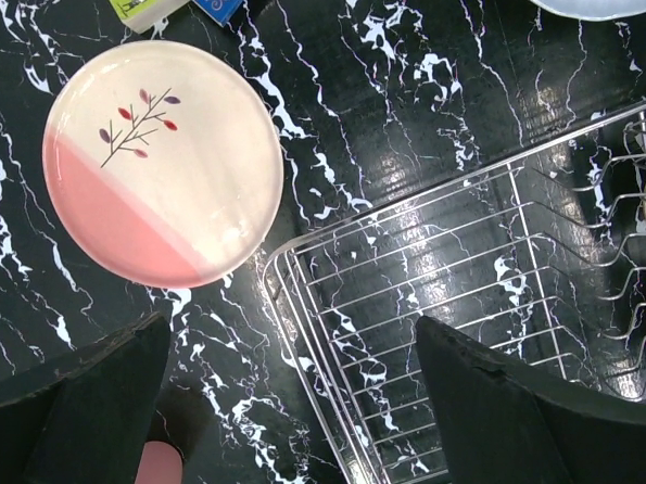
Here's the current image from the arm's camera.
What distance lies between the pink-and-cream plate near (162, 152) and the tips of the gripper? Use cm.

27.4 cm

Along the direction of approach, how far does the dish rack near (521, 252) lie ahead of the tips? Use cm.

18.2 cm

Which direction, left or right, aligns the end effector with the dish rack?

right

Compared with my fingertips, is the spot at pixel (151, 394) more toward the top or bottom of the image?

bottom

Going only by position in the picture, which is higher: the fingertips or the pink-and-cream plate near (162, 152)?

the pink-and-cream plate near (162, 152)

